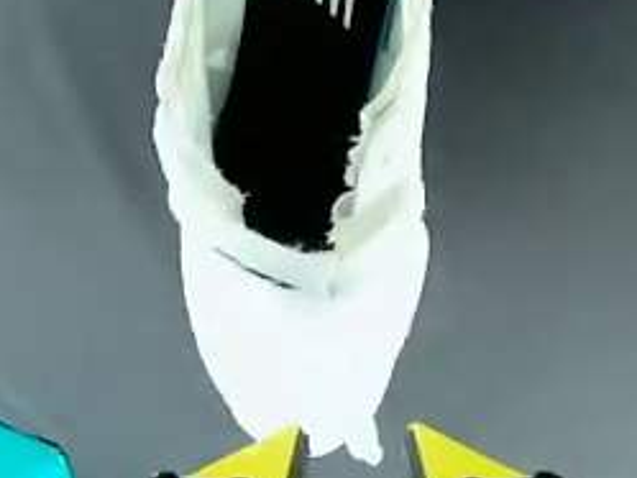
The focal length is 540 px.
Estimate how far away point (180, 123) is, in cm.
15.4
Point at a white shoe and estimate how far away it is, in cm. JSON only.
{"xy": [298, 44], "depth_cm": 20.3}
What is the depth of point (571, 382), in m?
0.270
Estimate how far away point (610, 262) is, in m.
0.251
